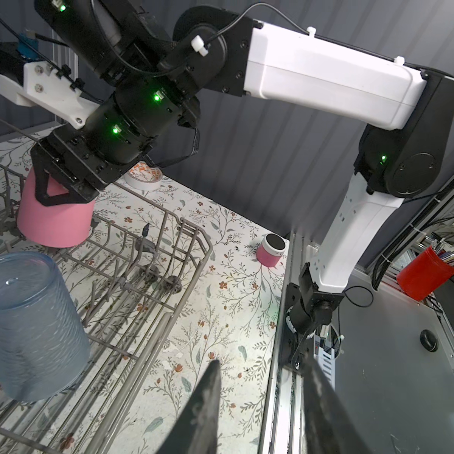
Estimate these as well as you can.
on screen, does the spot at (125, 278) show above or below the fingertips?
Above.
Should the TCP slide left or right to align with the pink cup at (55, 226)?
Left.
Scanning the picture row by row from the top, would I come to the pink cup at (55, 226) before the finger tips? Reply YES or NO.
YES.
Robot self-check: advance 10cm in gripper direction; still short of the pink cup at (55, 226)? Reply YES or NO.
YES.
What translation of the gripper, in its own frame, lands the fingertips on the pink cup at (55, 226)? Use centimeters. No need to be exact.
26cm left; 6cm down; 23cm forward.
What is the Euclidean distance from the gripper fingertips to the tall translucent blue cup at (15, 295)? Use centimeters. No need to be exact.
24cm.
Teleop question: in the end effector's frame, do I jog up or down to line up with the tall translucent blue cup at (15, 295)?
Down.
